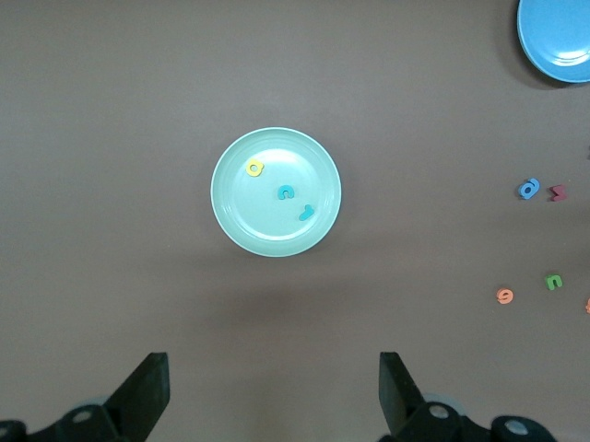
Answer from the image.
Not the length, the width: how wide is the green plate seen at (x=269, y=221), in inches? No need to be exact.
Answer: 8
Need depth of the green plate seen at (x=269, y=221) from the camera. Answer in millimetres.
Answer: 564
